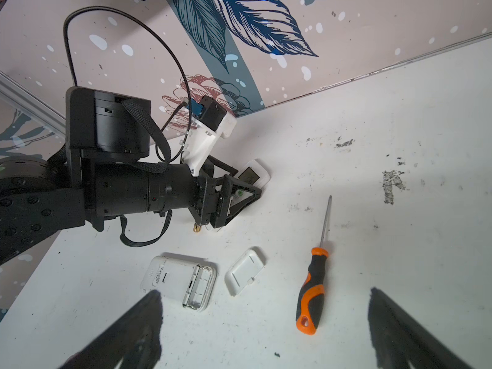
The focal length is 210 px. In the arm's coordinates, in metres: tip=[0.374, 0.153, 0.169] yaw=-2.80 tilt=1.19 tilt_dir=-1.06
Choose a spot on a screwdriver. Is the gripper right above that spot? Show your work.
Screwdriver: at (311, 299)
Spot straight below the gripper: (328, 332)
Gap right in the image ≈ -0.007 m
Gap up in the image ≈ 0.026 m
Image right, in the arm's axes = (cos(yaw), sin(yaw)) = (cos(-2.80), sin(-2.80)) = (-0.942, -0.335)
Image up, in the arm's axes = (-sin(yaw), cos(yaw)) = (0.335, -0.942)
Move = gap right × image right + gap up × image up = -0.007 × (-0.942, -0.335) + 0.026 × (0.335, -0.942) = (0.015, -0.022) m
Target = tip + move = (0.374, 0.153) + (0.015, -0.022) = (0.389, 0.131) m
Distance to move = √(0.015² + (-0.022)²) = 0.027 m
Lined up (within 0.02 m)? 0.027 ≥ 0.02, so no
